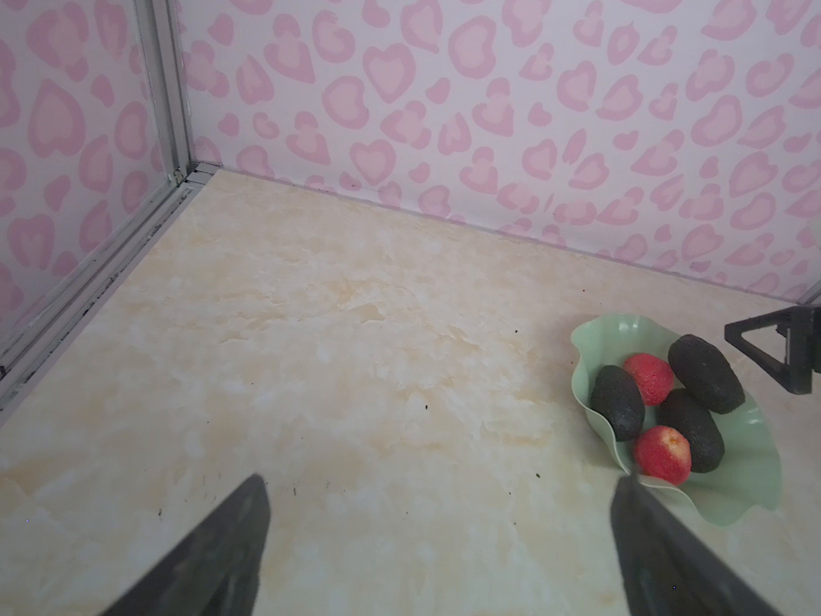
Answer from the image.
The arm's lateral step to align the jaws with the pale green fruit bowl at pixel (744, 489) is 12.0 inches right.
Moving straight along its axis, the tool tip reaches the level of the pale green fruit bowl at pixel (744, 489) after 7.6 inches.
